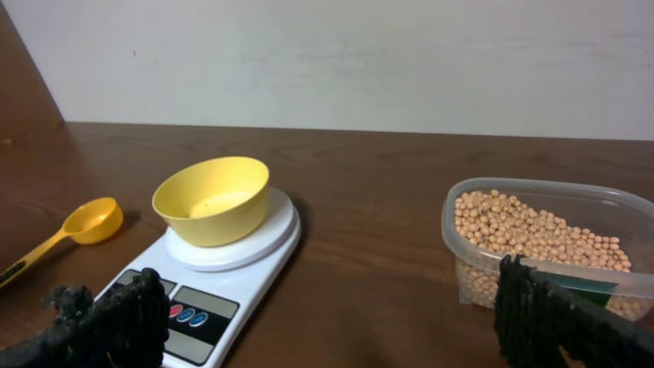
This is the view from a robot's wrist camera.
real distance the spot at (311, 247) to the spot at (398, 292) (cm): 10.7
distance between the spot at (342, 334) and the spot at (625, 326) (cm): 23.3
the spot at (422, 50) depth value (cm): 52.3
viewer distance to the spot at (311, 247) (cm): 36.4
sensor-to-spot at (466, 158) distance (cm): 49.1
